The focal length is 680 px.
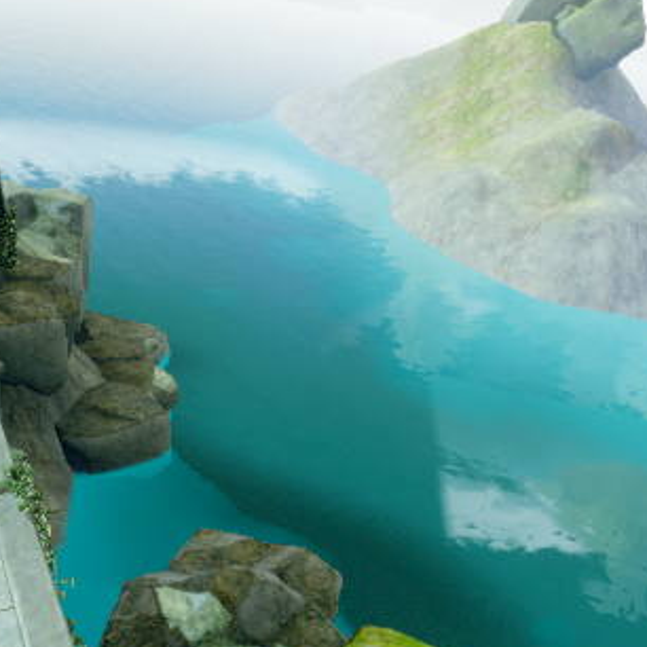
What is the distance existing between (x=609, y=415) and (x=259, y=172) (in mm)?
39168

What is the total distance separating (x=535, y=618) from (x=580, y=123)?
37.7 meters

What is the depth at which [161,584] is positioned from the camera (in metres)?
14.9

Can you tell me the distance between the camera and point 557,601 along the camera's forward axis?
28.3 metres

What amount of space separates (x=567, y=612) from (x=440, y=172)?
34.7 meters

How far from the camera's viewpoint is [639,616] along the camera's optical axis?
30069 millimetres

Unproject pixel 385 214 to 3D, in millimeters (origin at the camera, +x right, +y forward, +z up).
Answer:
(4262, 53443, 7631)

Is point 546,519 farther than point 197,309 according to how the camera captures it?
No

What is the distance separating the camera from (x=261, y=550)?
18.3 meters

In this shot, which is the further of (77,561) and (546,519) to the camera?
(546,519)

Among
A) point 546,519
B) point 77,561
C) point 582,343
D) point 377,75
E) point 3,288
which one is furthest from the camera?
point 377,75

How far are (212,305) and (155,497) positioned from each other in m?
21.9

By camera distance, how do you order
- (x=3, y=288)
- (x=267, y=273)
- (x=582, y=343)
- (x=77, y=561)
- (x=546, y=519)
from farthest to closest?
(x=267, y=273) > (x=582, y=343) > (x=546, y=519) > (x=3, y=288) > (x=77, y=561)

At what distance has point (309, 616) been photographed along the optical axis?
1545 cm

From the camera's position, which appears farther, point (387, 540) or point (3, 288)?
point (387, 540)

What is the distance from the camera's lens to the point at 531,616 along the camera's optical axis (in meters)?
25.1

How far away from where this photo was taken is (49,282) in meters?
20.6

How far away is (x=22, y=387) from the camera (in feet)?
61.6

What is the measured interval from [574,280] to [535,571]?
18.6 m

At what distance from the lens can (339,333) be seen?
43895 mm

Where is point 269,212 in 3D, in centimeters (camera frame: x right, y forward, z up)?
(-496, 6039, 910)

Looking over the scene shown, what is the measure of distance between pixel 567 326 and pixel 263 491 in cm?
2054

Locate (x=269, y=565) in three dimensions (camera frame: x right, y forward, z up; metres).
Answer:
(-1.44, 17.19, -6.45)
